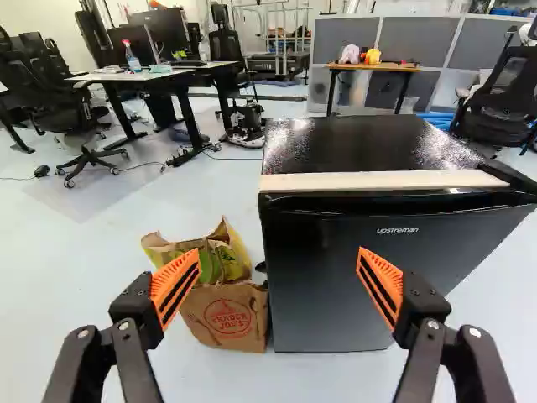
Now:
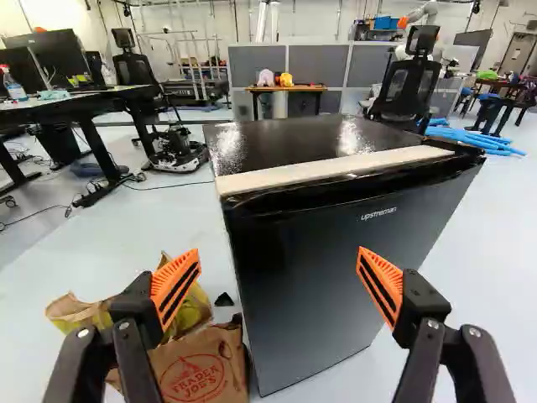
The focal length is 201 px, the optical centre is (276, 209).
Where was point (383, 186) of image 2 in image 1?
[406, 207]
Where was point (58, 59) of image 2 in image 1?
[166, 35]
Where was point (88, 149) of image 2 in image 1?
[181, 117]
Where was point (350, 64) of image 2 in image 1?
[457, 40]
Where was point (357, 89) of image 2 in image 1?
[461, 71]
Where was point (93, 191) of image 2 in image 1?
[181, 154]
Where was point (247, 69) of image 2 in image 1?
[330, 44]
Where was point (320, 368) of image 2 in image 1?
[331, 350]
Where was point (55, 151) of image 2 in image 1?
[158, 115]
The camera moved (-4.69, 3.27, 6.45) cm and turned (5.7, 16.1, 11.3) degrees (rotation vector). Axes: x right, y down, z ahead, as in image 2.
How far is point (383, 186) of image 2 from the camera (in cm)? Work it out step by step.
In image 1: (406, 207)
Lens distortion: small
Corrected for the turn = (406, 207) rotated by (-5.7, -16.1, -11.3) degrees = (336, 209)
Disparity in x = 336 - 383 = -47 px
Pixels from centre = 336 - 276 = 60 px
Depth = (focal length * move right - pixels from centre * move ahead) / disparity = (201 * (-4.69) - 60 * 6.45) / (-47) = (-942.69 - 387) / (-47) = -1329.69 / (-47) = 28.3 cm
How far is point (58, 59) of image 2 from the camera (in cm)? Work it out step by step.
In image 1: (166, 35)
Lens distortion: too large to triangulate
Depth: about 141.3 cm
